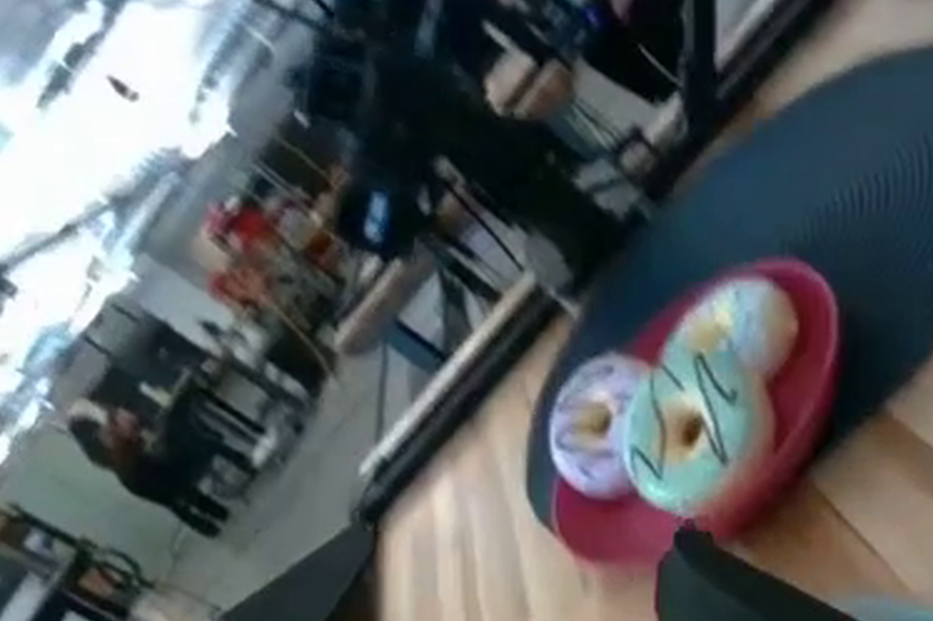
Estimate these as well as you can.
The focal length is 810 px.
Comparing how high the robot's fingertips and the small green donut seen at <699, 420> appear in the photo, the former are lower.
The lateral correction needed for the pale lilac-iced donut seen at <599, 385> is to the right.
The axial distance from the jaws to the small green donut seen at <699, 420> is 0.29 m.
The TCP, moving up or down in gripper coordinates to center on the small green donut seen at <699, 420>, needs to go 0.08 m down.
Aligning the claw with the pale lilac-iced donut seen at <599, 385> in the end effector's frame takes 0.07 m right and 0.09 m down.
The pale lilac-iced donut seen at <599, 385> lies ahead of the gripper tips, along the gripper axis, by 0.37 m.
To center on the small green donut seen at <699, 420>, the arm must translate right.
